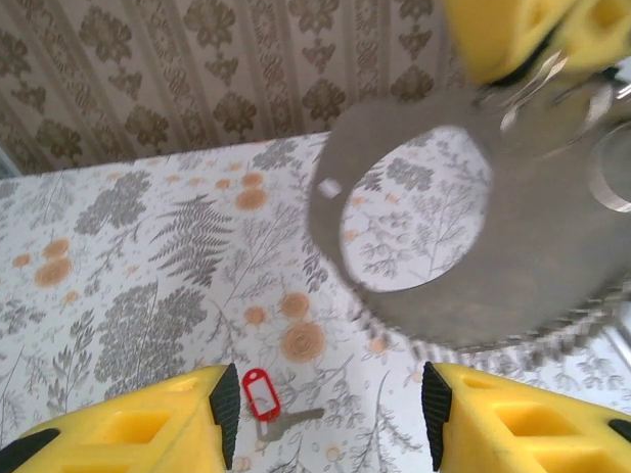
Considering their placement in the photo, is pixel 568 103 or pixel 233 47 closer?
pixel 568 103

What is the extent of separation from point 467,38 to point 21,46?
0.64m

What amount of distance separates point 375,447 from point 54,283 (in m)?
0.38

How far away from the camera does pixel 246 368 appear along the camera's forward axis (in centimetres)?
34.4

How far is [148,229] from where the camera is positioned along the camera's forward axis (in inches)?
19.22

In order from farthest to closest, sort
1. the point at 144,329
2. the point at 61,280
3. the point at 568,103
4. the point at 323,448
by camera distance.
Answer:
1. the point at 61,280
2. the point at 144,329
3. the point at 323,448
4. the point at 568,103

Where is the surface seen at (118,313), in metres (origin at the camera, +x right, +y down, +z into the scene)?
(-0.198, 0.077, 0.402)

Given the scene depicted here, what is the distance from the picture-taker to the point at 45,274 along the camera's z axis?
453mm

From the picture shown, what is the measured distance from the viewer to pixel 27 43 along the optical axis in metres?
0.53

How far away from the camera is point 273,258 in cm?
43.1

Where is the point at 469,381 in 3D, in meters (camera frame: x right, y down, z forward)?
(0.031, 0.029, 0.079)

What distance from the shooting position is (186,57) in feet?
1.84

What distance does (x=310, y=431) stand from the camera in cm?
30.1

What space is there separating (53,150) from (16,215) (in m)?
0.16

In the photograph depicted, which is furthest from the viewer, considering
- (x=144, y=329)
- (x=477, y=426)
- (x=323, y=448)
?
(x=144, y=329)

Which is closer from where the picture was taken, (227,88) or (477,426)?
(477,426)

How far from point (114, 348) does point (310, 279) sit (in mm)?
196

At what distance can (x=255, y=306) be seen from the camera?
38.8cm

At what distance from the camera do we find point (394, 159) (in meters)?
0.53

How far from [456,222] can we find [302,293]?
0.19 metres

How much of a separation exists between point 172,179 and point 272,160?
142 millimetres

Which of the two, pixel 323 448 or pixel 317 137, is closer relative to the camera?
pixel 323 448

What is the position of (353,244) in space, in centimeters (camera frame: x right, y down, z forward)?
(4.1, 0.9, 43.2)
